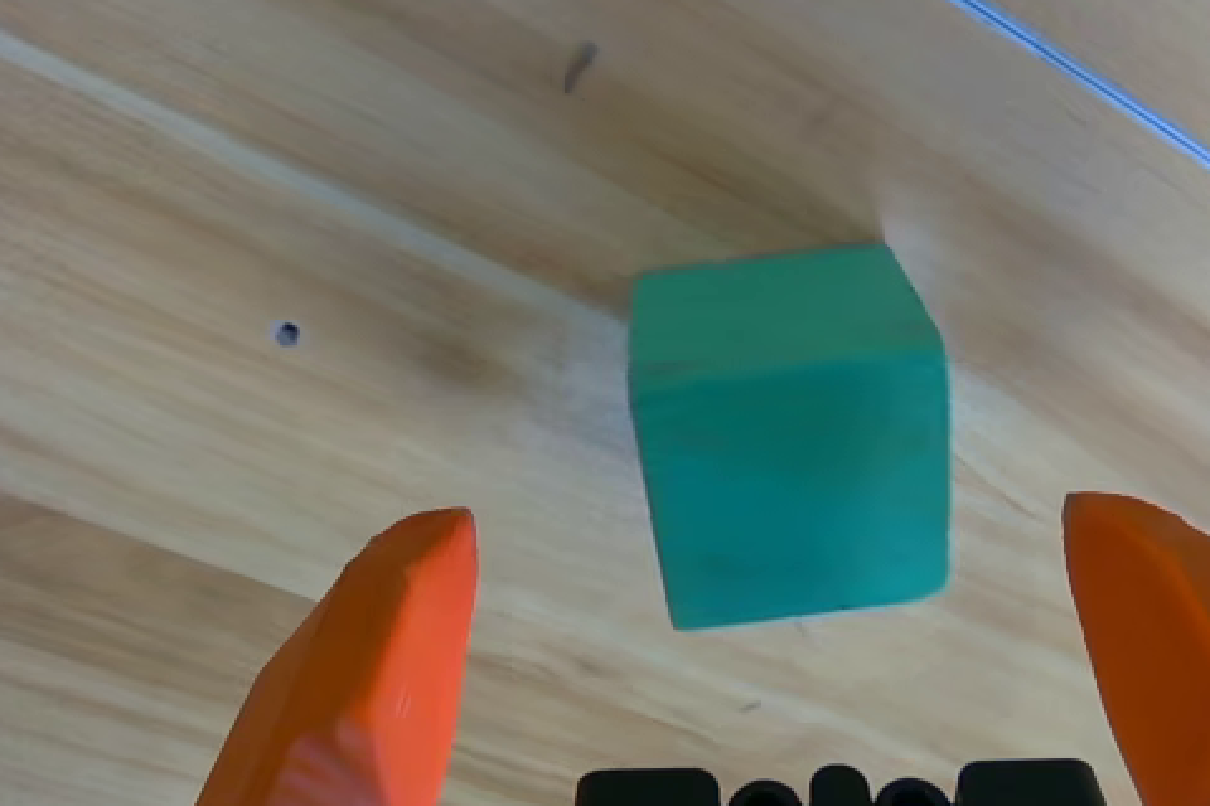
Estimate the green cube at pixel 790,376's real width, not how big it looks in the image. 3.9 centimeters.
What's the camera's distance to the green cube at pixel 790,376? 12.3 centimeters.
